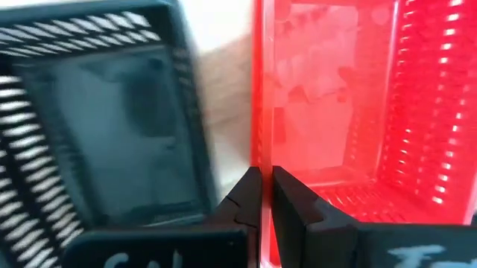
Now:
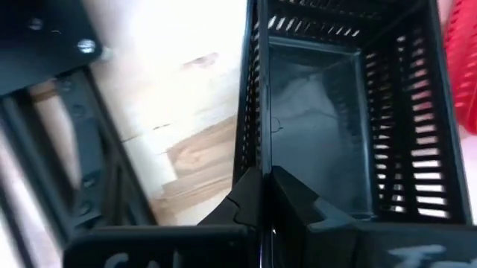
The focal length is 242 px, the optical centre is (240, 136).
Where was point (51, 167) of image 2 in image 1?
out of view
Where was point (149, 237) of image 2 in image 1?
on the gripper
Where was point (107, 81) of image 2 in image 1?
out of view
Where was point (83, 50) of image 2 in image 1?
out of view
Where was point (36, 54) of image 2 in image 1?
out of view
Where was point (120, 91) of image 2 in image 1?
out of view
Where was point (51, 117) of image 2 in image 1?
out of view
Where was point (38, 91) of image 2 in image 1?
out of view
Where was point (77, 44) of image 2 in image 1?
out of view
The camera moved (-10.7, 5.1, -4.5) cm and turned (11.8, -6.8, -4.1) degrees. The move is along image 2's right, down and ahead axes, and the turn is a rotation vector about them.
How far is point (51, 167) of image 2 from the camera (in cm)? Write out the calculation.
Match in image 1: out of view, so can't triangulate
Depth: about 19.6 cm
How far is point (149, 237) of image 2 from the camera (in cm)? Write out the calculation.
Match in image 1: it moves with the camera, so can't triangulate
Depth: about 3.5 cm
